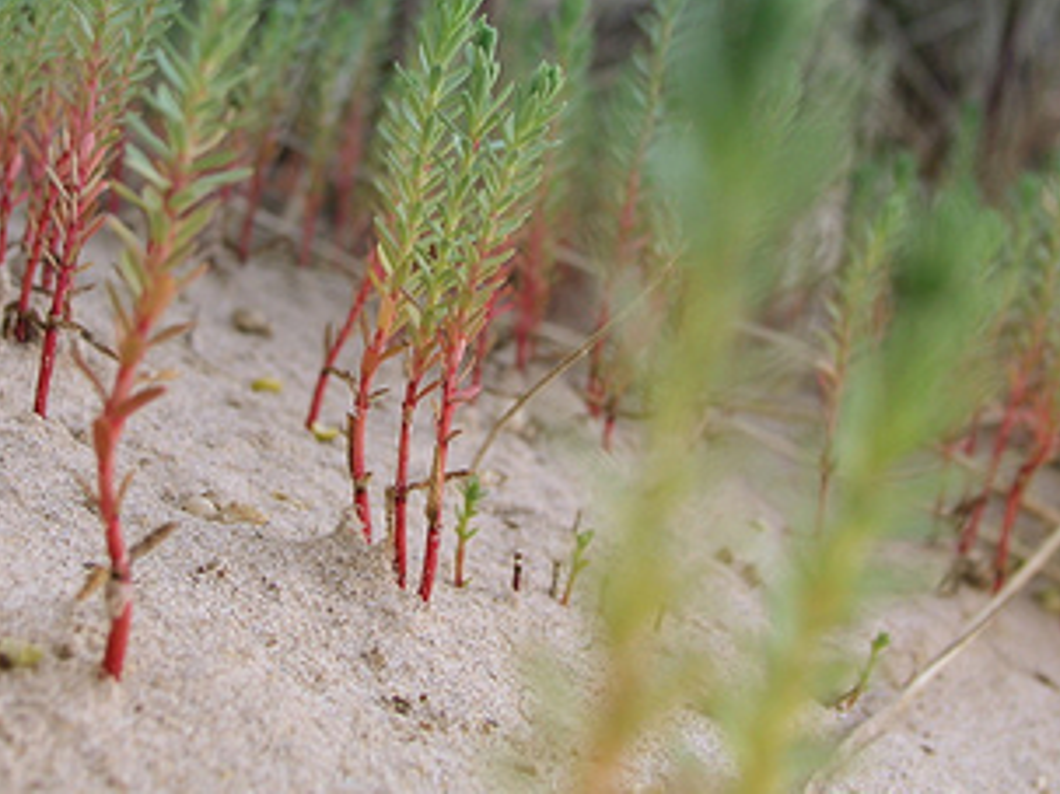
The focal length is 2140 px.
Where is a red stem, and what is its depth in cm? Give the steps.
Location: (442, 463)
Opposite edges: (425, 599), (456, 341)
Size in the image = √((456 - 425)² + (599 - 341)²) = 260 px
Real size ≈ 8.1 cm
Distance = focal length · real size / size in the image = 2140 · 8.1 / 260 = 66.7 cm
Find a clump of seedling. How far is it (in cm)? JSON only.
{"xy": [446, 229], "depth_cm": 65.6}
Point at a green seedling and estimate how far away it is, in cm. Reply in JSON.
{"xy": [411, 194], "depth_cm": 65.4}
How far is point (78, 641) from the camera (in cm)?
59.4
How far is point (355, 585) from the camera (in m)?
0.68
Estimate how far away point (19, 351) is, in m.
0.76
